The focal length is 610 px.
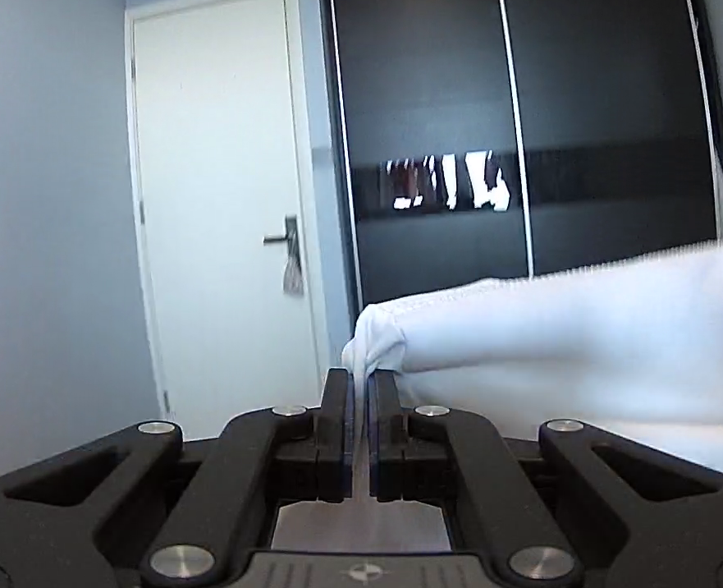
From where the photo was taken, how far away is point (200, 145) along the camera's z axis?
259.3cm

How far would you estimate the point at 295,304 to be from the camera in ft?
8.605

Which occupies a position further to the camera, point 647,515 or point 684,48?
point 684,48

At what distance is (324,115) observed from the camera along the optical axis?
8.290 ft

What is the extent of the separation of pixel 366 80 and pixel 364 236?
26.89 inches

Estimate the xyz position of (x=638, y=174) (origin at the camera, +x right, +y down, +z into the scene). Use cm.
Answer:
(121.4, -50.2, 242.7)

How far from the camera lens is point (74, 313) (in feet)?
6.983

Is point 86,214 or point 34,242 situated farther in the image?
point 86,214

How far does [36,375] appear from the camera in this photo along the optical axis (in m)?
1.876

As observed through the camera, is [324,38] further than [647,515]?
Yes

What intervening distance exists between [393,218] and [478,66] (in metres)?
0.765

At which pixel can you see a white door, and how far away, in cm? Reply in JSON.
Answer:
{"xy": [220, 199], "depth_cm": 260.8}

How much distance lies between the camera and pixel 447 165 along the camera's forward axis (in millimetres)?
2534

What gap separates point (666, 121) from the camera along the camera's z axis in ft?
7.823

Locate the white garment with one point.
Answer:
(591, 338)

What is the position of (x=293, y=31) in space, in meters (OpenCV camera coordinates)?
(-0.304, -1.151, 2.496)

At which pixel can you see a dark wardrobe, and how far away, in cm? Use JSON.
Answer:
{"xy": [525, 101], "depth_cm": 245.1}

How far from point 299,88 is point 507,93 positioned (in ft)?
2.961

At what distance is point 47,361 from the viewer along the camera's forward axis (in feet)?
6.392

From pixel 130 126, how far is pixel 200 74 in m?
0.410
